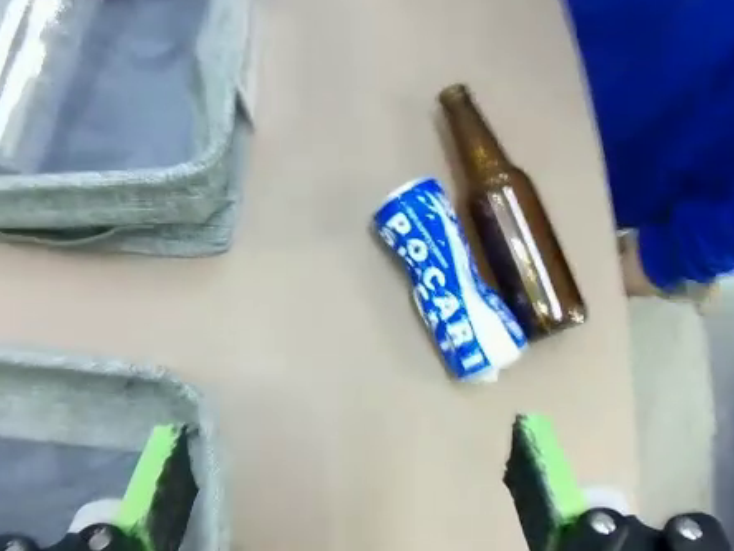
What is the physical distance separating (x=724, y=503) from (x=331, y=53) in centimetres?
161.2

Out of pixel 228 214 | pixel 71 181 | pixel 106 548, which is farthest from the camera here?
pixel 228 214

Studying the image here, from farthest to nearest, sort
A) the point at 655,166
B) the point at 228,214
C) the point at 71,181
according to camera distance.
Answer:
the point at 655,166 > the point at 228,214 > the point at 71,181

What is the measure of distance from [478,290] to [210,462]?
7.51 inches

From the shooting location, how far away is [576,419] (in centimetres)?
40.5

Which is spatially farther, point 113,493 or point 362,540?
point 362,540

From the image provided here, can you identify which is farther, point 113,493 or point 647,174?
point 647,174

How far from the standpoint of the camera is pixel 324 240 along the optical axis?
397 mm

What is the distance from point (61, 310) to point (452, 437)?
0.262m

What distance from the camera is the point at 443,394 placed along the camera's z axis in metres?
0.386

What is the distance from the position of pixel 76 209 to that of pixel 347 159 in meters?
0.198

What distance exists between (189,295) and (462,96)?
0.237 m

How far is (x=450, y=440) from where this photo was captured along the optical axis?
377 mm

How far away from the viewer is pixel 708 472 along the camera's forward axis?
4.536 ft

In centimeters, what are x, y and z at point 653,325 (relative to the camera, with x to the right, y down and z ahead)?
(76.5, 13.4, 146.4)

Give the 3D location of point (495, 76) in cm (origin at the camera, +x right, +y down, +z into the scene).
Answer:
(11.1, -16.9, 48.3)

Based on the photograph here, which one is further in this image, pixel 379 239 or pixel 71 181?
pixel 379 239

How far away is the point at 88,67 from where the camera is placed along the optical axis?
0.385m

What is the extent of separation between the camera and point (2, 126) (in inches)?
13.85

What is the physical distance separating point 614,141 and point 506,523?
405mm

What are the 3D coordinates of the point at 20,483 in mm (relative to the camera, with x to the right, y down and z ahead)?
(-201, 123, 293)

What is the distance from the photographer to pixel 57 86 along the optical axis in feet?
1.225

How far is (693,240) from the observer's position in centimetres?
55.9
